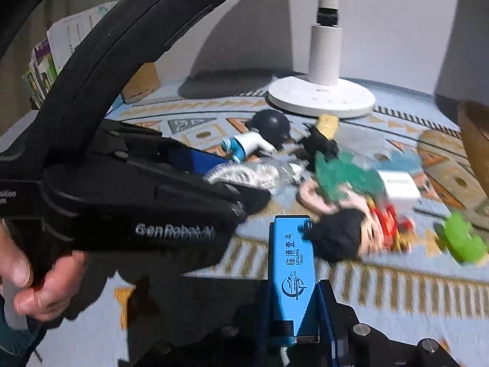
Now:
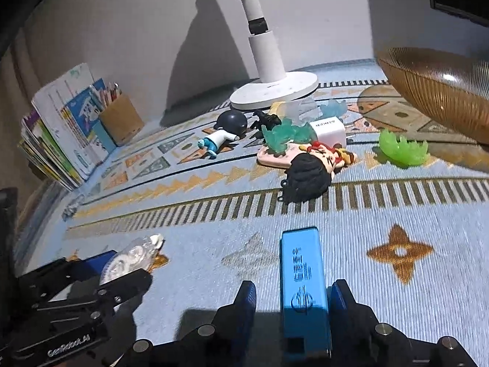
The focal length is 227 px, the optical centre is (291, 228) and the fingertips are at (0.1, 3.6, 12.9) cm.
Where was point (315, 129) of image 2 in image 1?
[386, 185]
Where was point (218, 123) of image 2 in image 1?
[254, 122]
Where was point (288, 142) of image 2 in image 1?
[346, 188]
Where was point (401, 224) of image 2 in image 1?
[447, 338]
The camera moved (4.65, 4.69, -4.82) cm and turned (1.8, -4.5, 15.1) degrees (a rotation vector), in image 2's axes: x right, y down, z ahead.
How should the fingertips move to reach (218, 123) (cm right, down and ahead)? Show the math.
Same point in image 1: (254, 122)
Lens distortion: too large to triangulate
Depth by eye ≈ 25.0 cm
Right of the camera ≈ -9.1 cm
Down from the camera ≈ -13.1 cm
From the fingertips = (right, down, depth) − fingertips = (-9.1, -13.1, 25.0) − (0.1, 3.6, 12.9) = (-9.2, -16.7, 12.1) cm
Is that point where the fingertips would close? no
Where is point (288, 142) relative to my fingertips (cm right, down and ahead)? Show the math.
Same point in image 1: (346, 188)
Lens distortion: small
With the camera's turn undone = (346, 188) rotated by (-1.8, 4.5, -15.1) degrees = (353, 179)
Parallax in x = 353 − 288 = 65 px
Pixels from centre = 353 − 291 = 62 px
Depth = (focal length × move right − pixels from centre × move ahead) / parallax = (227 × 4.65 − 62 × (-4.82)) / 65 = (1055.55 − (-298.84)) / 65 = 1354.39 / 65 = 20.8 cm
Right of the camera ≈ -0.3 cm
Down from the camera ≈ -8.4 cm
From the fingertips = (right, down, depth) − fingertips = (-0.3, -8.4, 20.8) − (0.1, 3.6, 12.9) = (-0.4, -12.0, 7.9) cm
Is that point where the fingertips would close? no
